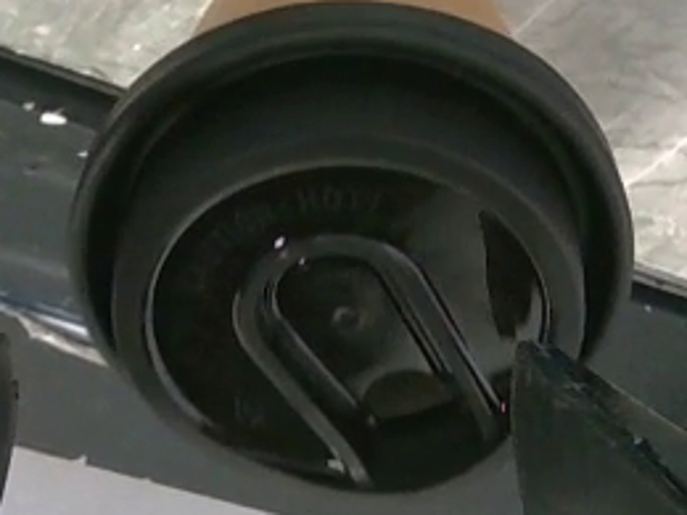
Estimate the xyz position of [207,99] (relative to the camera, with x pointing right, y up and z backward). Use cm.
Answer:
(-1.9, 2.2, -14.4)

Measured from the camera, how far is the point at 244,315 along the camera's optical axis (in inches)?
5.98

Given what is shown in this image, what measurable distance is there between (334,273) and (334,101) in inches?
1.05

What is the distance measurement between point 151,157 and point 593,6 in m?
0.128

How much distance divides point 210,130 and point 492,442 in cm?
6.7

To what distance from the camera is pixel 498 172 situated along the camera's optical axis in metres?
0.135

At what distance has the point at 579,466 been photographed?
0.376 ft

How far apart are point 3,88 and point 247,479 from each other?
142 mm

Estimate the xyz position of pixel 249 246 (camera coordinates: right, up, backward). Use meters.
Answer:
(-0.013, 0.002, -0.145)

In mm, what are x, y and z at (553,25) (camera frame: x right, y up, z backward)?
(48, 53, -238)

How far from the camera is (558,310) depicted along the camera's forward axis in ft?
0.492

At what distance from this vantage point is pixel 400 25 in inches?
5.48

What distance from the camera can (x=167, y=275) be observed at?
14.8 centimetres

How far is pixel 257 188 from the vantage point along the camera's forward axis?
0.449 feet

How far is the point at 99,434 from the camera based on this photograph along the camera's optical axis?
310mm

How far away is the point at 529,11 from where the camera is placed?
0.235 meters

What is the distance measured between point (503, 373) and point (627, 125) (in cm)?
11.3

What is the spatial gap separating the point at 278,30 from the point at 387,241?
32 mm
